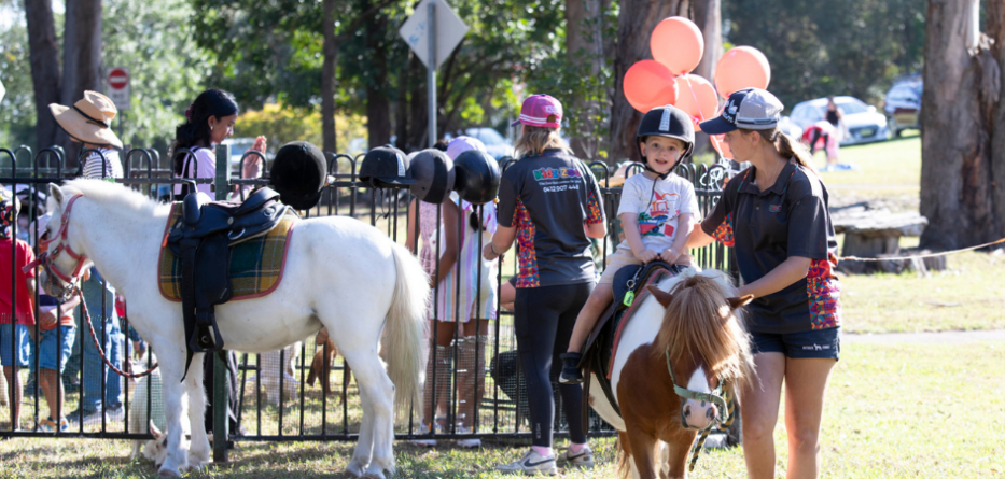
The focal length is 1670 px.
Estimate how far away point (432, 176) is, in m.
8.836
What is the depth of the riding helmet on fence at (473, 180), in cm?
913.3
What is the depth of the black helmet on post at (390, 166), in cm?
871.1
